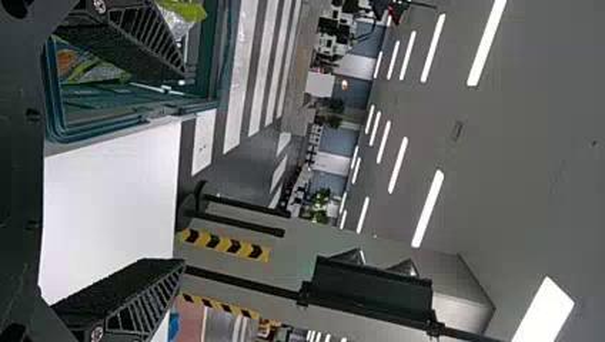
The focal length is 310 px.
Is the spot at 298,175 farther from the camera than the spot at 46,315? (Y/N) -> Y
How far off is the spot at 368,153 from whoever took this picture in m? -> about 11.16 metres
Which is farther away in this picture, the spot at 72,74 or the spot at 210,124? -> the spot at 210,124
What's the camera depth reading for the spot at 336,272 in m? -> about 1.87 metres
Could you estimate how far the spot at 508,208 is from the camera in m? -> about 2.60 metres
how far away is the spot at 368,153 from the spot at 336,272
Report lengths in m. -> about 9.63 metres
